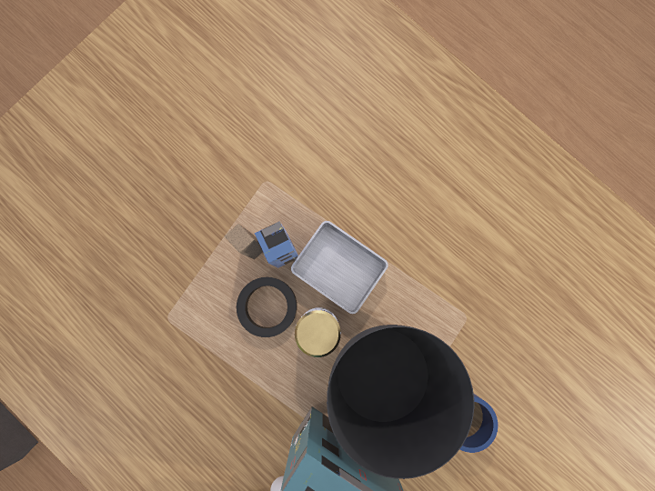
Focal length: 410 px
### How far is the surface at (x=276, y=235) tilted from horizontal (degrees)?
0°

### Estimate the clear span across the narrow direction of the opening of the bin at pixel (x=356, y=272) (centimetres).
11 cm

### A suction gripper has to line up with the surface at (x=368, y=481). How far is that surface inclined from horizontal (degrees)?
90°

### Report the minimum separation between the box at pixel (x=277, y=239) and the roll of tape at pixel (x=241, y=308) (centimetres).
2 cm

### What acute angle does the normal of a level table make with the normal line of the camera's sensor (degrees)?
6°

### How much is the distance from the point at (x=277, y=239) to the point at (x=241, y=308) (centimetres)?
18 cm

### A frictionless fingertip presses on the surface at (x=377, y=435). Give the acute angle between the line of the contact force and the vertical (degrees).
82°

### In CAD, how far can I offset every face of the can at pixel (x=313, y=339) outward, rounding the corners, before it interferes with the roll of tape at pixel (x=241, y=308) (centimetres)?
1 cm

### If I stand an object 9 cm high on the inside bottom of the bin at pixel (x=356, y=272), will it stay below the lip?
no

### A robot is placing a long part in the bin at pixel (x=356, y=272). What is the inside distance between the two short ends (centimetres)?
13 cm

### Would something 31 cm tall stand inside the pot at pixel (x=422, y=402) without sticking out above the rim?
no

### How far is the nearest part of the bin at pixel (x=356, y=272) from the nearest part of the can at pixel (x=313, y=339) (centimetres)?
2 cm

